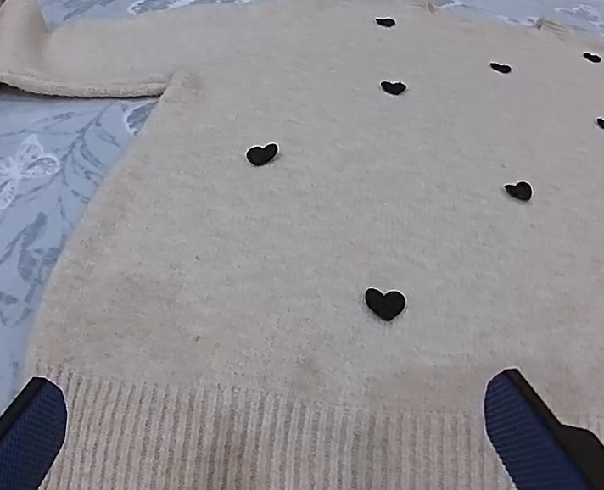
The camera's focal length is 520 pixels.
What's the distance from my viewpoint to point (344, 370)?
23.6 cm
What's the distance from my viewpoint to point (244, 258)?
28.1 cm
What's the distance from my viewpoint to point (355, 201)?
31.5 cm
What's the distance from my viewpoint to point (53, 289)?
26.0 cm
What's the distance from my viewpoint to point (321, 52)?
45.3 cm
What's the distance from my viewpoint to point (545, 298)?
26.6 cm
